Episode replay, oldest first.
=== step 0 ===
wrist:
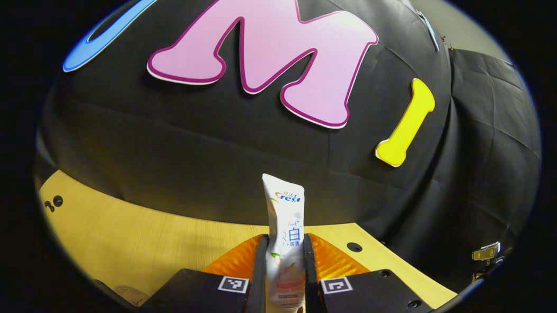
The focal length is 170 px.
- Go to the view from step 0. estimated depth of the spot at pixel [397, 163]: 40.6 centimeters
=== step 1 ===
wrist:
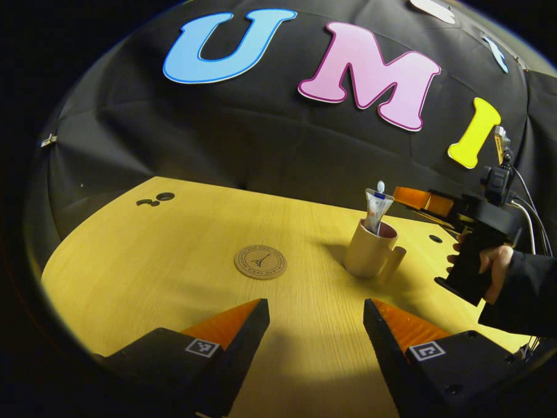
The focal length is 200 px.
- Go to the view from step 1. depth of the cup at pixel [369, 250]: 29.0 centimeters
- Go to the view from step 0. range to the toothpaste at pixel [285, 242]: 11.3 centimeters
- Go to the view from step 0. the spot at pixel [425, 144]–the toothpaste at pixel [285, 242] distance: 60.6 centimeters
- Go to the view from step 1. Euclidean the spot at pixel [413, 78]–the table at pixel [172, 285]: 72.2 centimeters
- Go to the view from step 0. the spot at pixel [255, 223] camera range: 38.8 centimeters
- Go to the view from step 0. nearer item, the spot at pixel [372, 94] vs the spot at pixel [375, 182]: the spot at pixel [372, 94]
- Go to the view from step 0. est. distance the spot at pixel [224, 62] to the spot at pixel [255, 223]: 39.0 centimeters
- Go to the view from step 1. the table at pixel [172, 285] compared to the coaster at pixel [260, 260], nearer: the table
